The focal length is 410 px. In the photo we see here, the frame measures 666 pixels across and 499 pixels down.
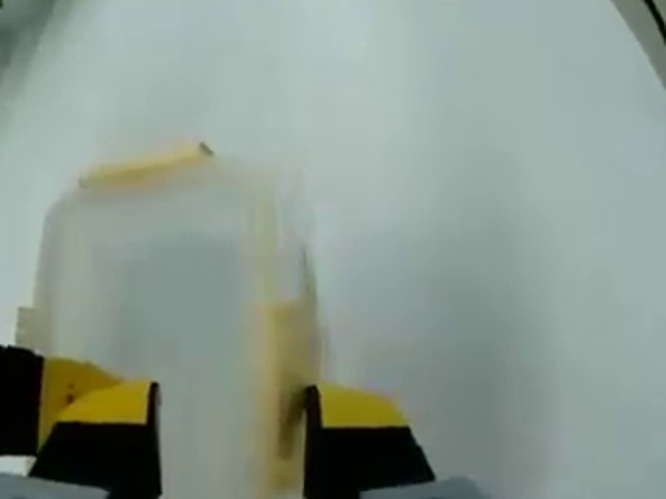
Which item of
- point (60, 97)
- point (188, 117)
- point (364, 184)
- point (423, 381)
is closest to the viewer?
point (423, 381)

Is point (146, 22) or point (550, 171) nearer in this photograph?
point (550, 171)

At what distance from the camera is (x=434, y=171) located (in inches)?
7.72

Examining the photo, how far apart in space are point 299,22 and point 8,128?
28.8cm

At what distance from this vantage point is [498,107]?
0.197 m

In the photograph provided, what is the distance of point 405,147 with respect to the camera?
0.202 meters

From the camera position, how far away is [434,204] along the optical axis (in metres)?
0.192

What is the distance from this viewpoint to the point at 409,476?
74mm

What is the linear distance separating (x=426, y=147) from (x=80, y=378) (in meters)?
0.180

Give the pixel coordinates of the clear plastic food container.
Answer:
[177,358]

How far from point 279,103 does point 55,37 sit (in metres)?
0.293

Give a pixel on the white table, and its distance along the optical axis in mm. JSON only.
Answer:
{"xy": [492, 165], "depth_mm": 190}

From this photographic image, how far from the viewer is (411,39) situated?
0.715ft

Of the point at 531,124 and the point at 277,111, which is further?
the point at 277,111

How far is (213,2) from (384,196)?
207mm

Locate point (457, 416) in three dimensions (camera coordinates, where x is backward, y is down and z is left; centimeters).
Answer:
(-16.5, 7.4, -5.8)

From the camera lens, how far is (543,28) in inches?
7.95

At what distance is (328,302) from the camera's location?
7.49 inches

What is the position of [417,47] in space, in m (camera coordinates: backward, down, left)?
(-0.216, -0.114, -0.055)
